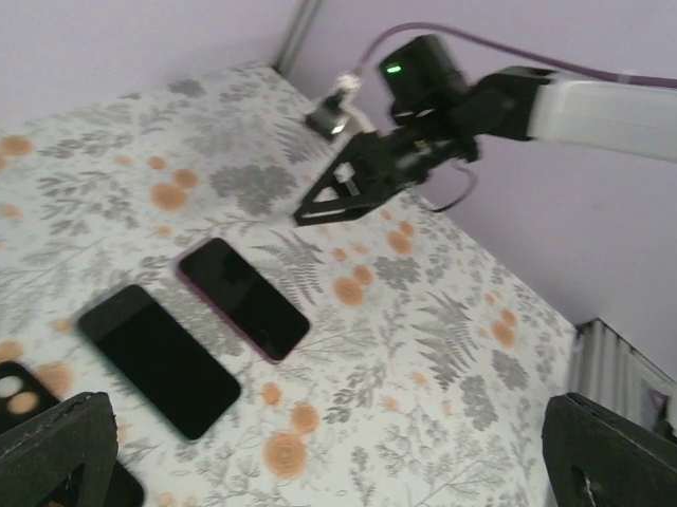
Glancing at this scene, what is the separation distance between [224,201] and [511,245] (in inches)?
20.24

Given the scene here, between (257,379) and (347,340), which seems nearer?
(257,379)

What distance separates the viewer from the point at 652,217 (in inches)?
27.43

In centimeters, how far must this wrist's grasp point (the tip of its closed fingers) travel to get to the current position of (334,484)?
36.0

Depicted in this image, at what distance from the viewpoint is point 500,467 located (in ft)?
1.69

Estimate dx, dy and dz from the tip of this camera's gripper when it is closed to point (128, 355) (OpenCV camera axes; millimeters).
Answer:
(-177, 52, 285)

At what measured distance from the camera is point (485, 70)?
70.5 centimetres

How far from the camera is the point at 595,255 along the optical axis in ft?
2.49

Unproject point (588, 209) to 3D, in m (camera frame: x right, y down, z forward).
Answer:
(0.393, -0.069, 0.731)

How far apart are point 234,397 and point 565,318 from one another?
2.163ft

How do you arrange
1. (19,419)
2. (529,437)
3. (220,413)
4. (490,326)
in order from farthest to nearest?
(490,326), (529,437), (220,413), (19,419)

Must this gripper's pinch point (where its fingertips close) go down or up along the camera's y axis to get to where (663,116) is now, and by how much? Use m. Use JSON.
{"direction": "up", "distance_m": 0.144}

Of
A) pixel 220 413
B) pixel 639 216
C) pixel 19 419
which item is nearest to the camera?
pixel 19 419

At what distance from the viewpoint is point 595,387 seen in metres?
0.68

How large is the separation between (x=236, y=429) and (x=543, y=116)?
0.39 meters

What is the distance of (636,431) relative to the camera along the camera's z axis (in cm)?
7.4

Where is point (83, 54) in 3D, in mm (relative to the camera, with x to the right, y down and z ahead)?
(-279, -217, 484)

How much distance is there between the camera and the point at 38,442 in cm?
7.0

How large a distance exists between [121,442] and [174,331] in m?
0.10

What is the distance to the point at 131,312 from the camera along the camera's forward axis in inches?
15.84

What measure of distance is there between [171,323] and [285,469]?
165 mm

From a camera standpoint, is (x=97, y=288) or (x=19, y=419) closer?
(x=19, y=419)

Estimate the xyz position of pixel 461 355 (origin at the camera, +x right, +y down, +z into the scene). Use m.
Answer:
(0.157, 0.131, 0.593)

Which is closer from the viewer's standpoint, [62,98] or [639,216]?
[62,98]

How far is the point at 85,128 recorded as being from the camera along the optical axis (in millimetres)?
518

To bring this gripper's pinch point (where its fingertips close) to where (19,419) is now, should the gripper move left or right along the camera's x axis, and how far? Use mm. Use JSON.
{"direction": "left", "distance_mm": 230}

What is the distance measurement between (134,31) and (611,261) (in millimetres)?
768
